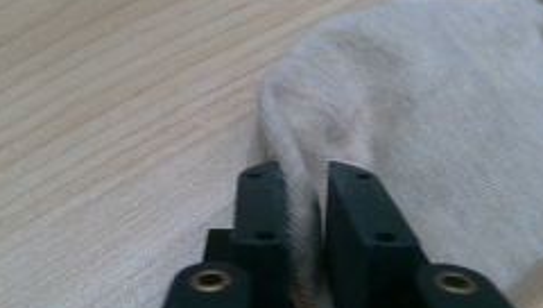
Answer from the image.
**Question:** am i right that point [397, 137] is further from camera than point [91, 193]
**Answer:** no

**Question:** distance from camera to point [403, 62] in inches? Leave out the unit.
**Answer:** 4

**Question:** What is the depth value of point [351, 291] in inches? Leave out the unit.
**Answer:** 3

